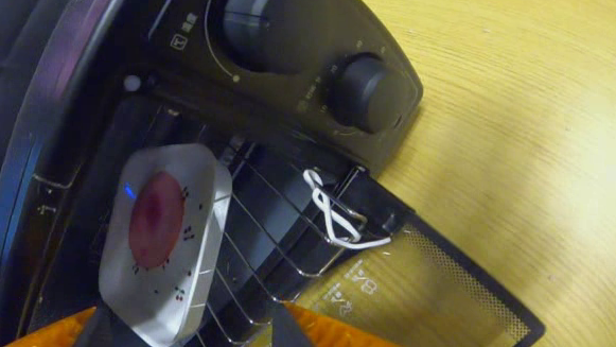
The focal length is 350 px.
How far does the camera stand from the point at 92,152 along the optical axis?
9.0cm

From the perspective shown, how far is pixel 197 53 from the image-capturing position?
0.10m

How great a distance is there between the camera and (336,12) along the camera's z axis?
0.12 metres

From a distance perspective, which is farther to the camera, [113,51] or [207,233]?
[207,233]

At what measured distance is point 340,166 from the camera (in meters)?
0.18

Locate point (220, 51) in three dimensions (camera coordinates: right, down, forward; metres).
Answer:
(-0.026, -0.045, 0.102)

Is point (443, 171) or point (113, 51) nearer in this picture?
point (113, 51)

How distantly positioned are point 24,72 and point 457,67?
0.62 meters

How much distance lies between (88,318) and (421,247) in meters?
0.18

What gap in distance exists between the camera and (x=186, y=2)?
8.7 centimetres

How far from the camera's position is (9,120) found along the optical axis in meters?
0.43

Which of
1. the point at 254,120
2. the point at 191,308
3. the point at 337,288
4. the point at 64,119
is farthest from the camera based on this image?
the point at 337,288

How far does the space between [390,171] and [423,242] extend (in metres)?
0.06

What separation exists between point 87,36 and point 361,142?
137 millimetres

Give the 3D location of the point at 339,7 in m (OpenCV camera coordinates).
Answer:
(0.018, -0.074, 0.125)

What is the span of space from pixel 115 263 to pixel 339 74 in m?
0.22

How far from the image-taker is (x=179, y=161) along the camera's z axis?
209 millimetres

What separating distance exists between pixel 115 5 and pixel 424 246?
0.654ft

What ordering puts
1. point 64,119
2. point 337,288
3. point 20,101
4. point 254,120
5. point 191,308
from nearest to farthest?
point 64,119 → point 254,120 → point 191,308 → point 337,288 → point 20,101

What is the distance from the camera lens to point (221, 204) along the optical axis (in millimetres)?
189

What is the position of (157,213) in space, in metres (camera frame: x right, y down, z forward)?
(-0.098, 0.031, 0.213)

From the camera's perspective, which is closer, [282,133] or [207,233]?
[282,133]

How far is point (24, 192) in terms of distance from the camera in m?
0.08
